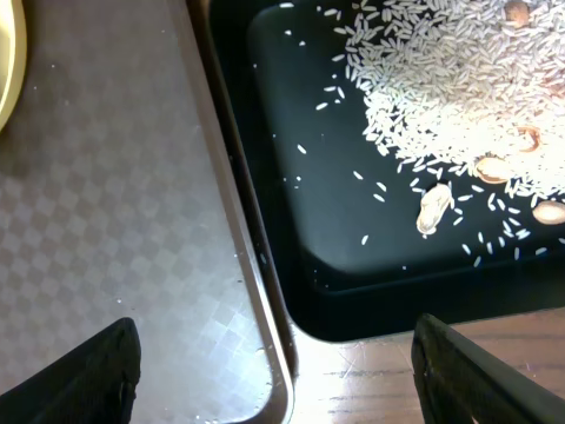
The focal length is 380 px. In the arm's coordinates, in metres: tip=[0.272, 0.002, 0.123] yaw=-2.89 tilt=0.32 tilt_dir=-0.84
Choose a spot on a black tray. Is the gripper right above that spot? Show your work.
Black tray: pixel (359, 289)
Going straight down, the gripper lands at: (303, 236)
Error right in the image ≈ 0.034 m
Error up in the image ≈ -0.031 m
Image right, in the arm's axes = (cos(yaw), sin(yaw)) = (cos(-2.89), sin(-2.89)) = (-0.969, -0.249)
Image up, in the arm's axes = (-sin(yaw), cos(yaw)) = (0.249, -0.969)
Move = error right × image right + error up × image up = 0.034 × (-0.969, -0.249) + (-0.031) × (0.249, -0.969) = (-0.041, 0.022) m
Target = tip + move = (0.272, 0.002) + (-0.041, 0.022) = (0.231, 0.024) m
Distance to move = √((-0.041)² + 0.022²) = 0.047 m
Lined up (within 0.02 m)? 0.047 ≥ 0.02, so no
